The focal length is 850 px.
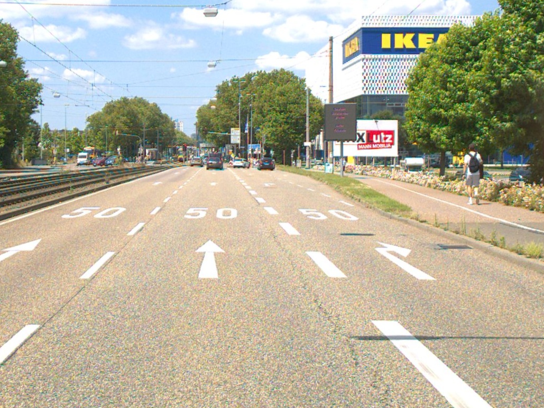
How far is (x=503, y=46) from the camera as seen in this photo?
2678 centimetres

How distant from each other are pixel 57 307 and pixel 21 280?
2190mm

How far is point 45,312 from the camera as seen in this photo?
344 inches

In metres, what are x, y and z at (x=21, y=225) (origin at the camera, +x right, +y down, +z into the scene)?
(-5.71, 0.47, 19.33)

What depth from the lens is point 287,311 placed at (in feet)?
29.3

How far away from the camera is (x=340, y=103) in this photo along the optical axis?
65.3 meters

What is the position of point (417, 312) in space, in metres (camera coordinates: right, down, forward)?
(1.52, 1.07, 9.05)

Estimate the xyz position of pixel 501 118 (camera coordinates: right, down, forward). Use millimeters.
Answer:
(7369, -2627, 27538)

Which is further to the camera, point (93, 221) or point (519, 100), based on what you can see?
point (519, 100)

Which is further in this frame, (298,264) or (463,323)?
(298,264)

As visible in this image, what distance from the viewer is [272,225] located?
2002 cm

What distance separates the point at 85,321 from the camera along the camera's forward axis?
27.5 feet

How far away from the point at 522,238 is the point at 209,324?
29.3 ft

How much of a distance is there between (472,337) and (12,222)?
601 inches

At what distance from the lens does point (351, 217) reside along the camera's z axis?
2284 centimetres

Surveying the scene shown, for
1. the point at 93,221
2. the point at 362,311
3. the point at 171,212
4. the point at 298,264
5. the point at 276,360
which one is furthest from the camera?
the point at 171,212

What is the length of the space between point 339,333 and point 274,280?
10.6ft

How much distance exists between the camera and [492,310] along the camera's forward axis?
9.19 meters

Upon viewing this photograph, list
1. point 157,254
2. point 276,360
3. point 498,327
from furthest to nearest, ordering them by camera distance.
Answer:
point 157,254 > point 498,327 > point 276,360

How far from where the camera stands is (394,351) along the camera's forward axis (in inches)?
283

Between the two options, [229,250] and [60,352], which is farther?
[229,250]

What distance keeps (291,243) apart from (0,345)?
898cm

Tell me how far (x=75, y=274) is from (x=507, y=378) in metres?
6.78
